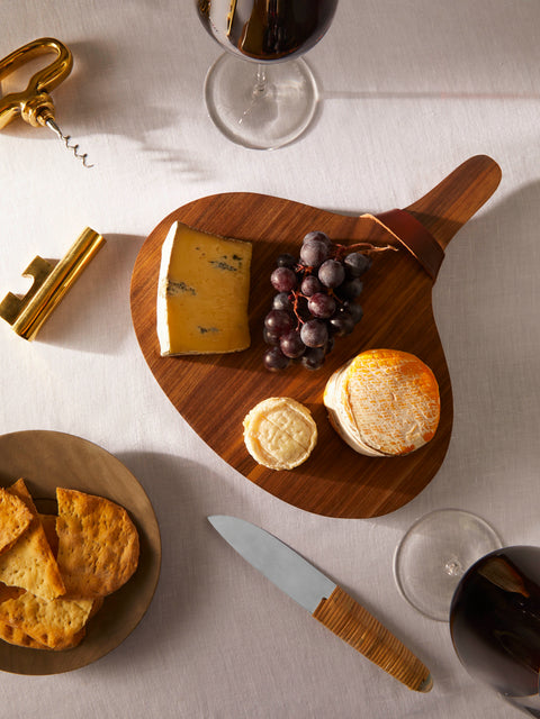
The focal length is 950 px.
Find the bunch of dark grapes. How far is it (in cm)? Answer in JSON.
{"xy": [313, 301], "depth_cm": 64.2}
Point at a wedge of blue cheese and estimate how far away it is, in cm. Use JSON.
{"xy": [203, 293], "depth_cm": 67.0}
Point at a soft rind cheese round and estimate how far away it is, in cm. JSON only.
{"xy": [384, 402], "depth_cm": 63.8}
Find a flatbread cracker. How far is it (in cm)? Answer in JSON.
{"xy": [93, 544], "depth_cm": 66.4}
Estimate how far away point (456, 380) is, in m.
0.730
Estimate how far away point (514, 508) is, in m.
0.723
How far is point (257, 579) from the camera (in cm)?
70.9
